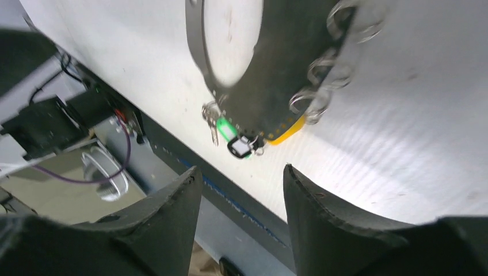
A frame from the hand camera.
Counting only the direction the gripper points, the silver key at (210, 114) is ahead of the jaw tips by 10 cm.
The left/right displacement of the silver key at (210, 114) relative to the tool tip is 3 cm left.
